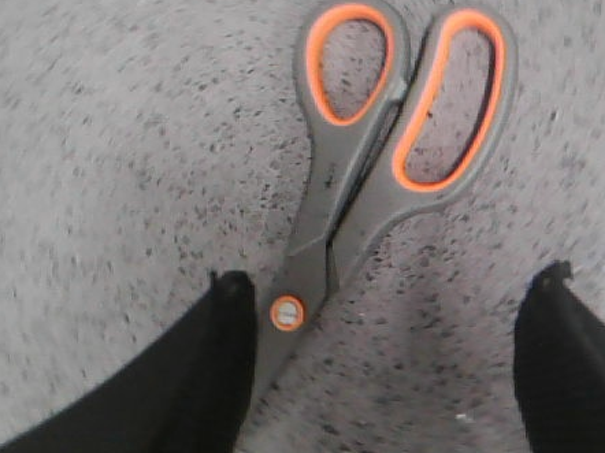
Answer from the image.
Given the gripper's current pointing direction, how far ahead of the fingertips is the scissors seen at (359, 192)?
about 0.104 m

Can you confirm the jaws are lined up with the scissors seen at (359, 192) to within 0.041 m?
yes

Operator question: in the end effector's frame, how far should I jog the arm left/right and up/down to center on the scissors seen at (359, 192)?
0.008 m left, 0.025 m down

